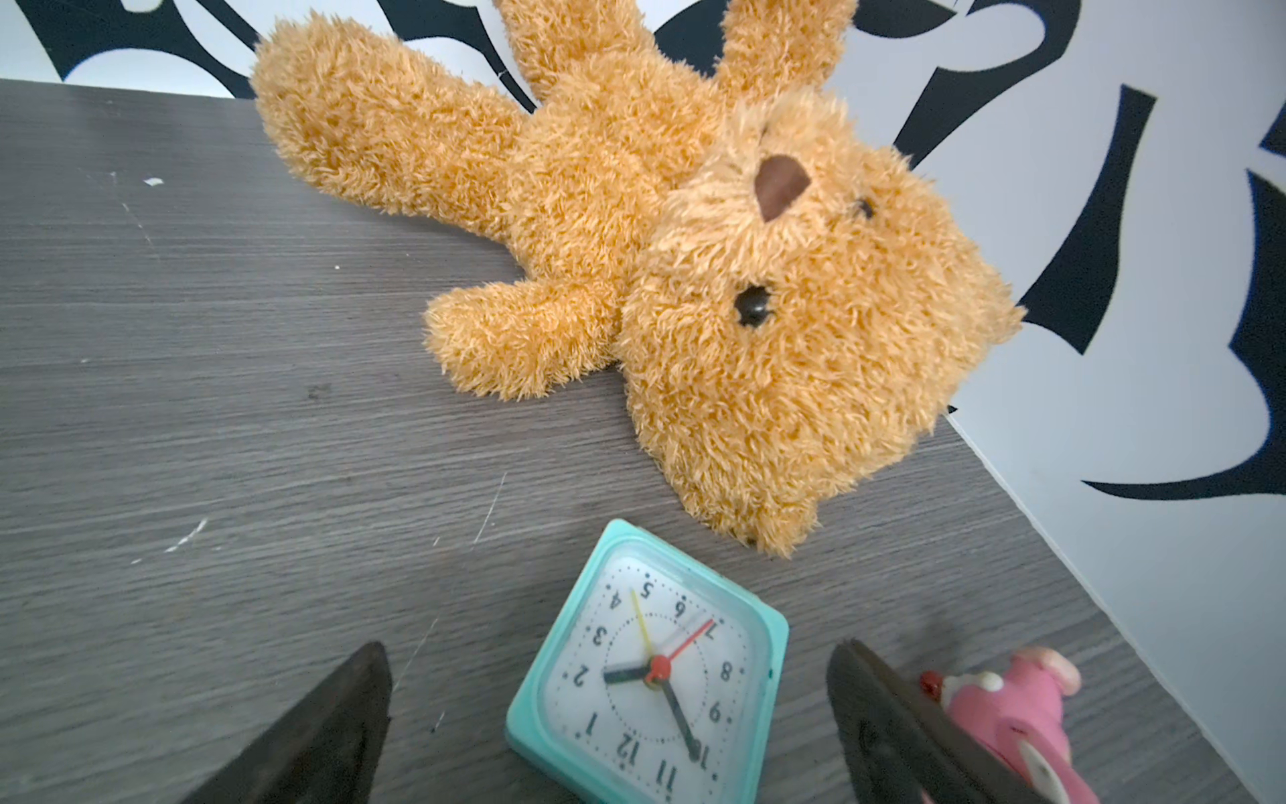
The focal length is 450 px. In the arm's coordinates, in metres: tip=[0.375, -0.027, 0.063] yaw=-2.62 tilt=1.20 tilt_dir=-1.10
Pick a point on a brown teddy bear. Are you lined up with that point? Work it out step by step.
Brown teddy bear: pixel (694, 264)
Where the gripper would land, going straight down: (609, 690)
Offset right in the image ≈ 0.018 m
Offset up in the image ≈ 0.097 m
Image right, in the arm's axes = (cos(yaw), sin(yaw)) = (cos(-2.62), sin(-2.62)) = (-0.867, -0.498)
Image up, in the arm's axes = (-sin(yaw), cos(yaw)) = (0.498, -0.867)
Move = offset right × image right + offset up × image up = 0.018 × (-0.867, -0.498) + 0.097 × (0.498, -0.867) = (0.033, -0.093) m
Target = tip + move = (0.375, -0.027) + (0.033, -0.093) = (0.408, -0.120) m
Length of the move = √(0.033² + (-0.093)²) = 0.099 m
Lined up (within 0.02 m)? 0.099 ≥ 0.02, so no
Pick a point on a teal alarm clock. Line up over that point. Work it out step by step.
Teal alarm clock: pixel (646, 669)
Where the gripper would land, going straight down: (609, 690)
Offset right in the image ≈ 0.009 m
Offset up in the image ≈ 0.004 m
Image right, in the arm's axes = (cos(yaw), sin(yaw)) = (cos(-2.62), sin(-2.62)) = (-0.867, -0.498)
Image up, in the arm's axes = (-sin(yaw), cos(yaw)) = (0.498, -0.867)
Move = offset right × image right + offset up × image up = 0.009 × (-0.867, -0.498) + 0.004 × (0.498, -0.867) = (-0.006, -0.008) m
Target = tip + move = (0.375, -0.027) + (-0.006, -0.008) = (0.369, -0.035) m
Length of the move = √((-0.006)² + (-0.008)²) = 0.010 m
Lined up before moving (within 0.02 m)? 0.010 < 0.02, so yes
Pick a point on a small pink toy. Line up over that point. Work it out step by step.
Small pink toy: pixel (1009, 711)
Where the gripper would land, going straight down: (609, 690)
Offset right in the image ≈ 0.116 m
Offset up in the image ≈ 0.000 m
Image right, in the arm's axes = (cos(yaw), sin(yaw)) = (cos(-2.62), sin(-2.62)) = (-0.867, -0.498)
Image up, in the arm's axes = (-sin(yaw), cos(yaw)) = (0.498, -0.867)
Move = offset right × image right + offset up × image up = 0.116 × (-0.867, -0.498) + 0.000 × (0.498, -0.867) = (-0.101, -0.058) m
Target = tip + move = (0.375, -0.027) + (-0.101, -0.058) = (0.274, -0.085) m
Length of the move = √((-0.101)² + (-0.058)²) = 0.116 m
Lined up before moving (within 0.02 m)? 0.116 ≥ 0.02, so no
